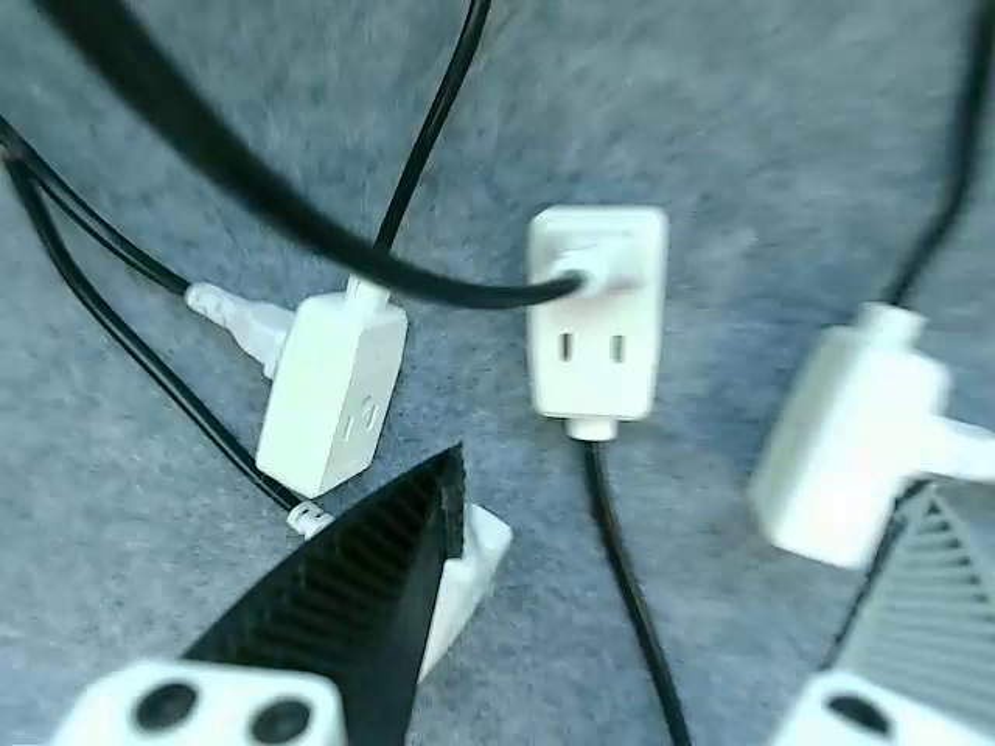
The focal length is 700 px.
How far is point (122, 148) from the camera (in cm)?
18.8
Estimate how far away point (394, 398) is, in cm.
19.3
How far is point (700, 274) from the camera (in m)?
0.169
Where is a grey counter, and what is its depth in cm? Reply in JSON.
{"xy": [747, 140], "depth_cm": 15.9}
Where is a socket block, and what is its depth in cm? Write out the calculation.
Pixel: (594, 366)
Edges: (593, 440), (597, 207)
Size in pixels = sqrt((597 - 593)^2 + (440 - 207)^2) = 233 px
Physical size: about 5.7 cm
Depth = focal length * physical size / size in pixels = 700 * 5.7 / 233 = 17.1 cm
